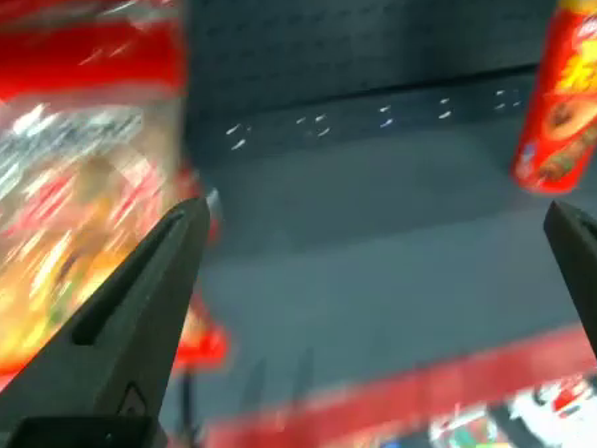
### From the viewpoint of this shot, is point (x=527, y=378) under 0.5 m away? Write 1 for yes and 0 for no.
1

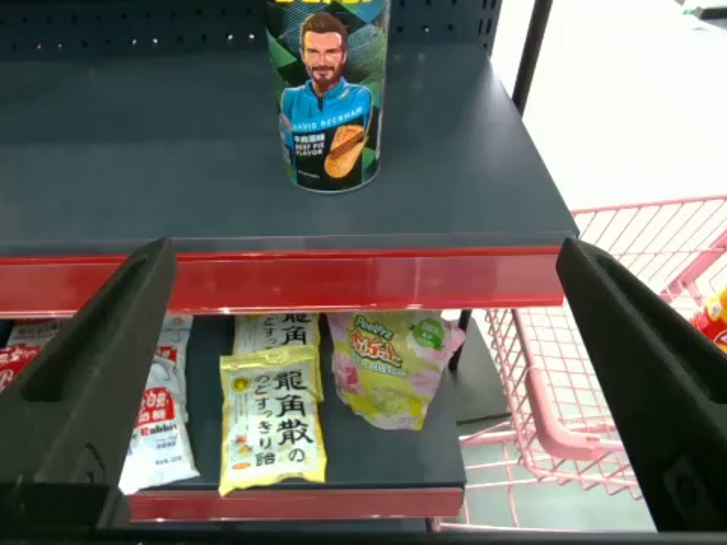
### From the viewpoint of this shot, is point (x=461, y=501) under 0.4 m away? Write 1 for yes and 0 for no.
0

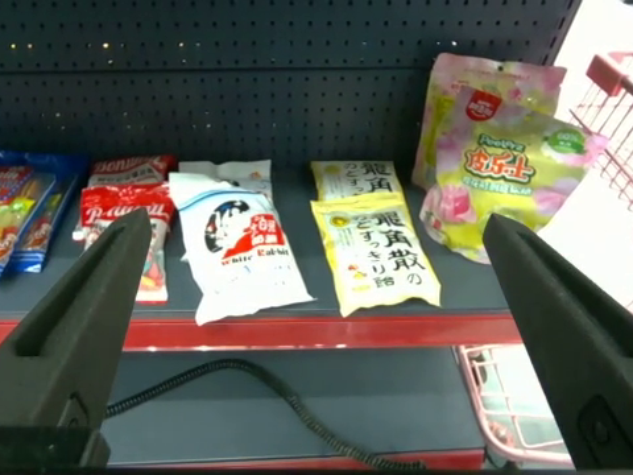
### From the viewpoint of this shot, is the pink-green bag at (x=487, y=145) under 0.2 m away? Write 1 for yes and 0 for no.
0

